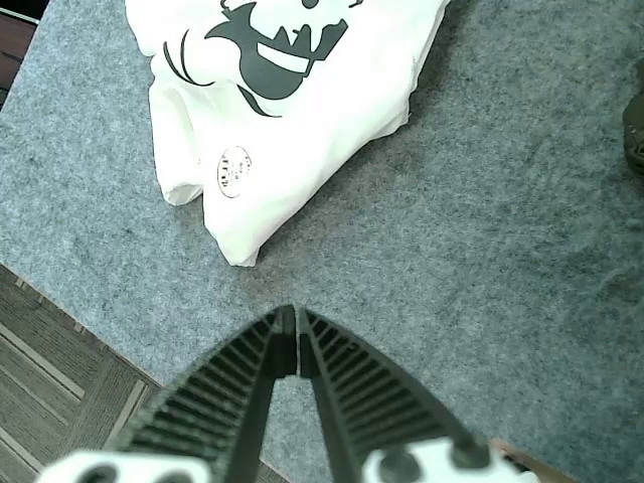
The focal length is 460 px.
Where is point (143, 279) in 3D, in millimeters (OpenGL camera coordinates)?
(-96, -24, -259)

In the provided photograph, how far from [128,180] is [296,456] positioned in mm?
177

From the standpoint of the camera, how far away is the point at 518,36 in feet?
0.73

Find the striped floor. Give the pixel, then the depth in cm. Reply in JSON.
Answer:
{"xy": [41, 372], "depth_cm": 76.7}

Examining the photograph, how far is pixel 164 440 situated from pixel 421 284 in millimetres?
165

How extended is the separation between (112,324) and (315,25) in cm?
19.4

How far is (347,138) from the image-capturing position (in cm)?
21.1

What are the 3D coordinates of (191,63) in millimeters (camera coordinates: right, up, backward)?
(-60, 86, -226)

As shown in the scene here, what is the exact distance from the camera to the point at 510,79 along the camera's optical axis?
222 mm

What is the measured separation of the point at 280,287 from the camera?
24.0 cm

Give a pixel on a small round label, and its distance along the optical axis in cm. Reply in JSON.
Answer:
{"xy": [235, 169], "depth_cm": 22.4}

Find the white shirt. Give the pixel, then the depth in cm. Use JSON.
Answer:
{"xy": [293, 112], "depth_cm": 21.6}

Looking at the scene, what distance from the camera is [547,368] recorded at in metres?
0.21

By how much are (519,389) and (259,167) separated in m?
0.16

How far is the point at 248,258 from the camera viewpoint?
9.11 inches

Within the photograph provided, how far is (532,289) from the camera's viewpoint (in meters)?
0.21

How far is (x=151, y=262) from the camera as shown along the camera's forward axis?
0.26m
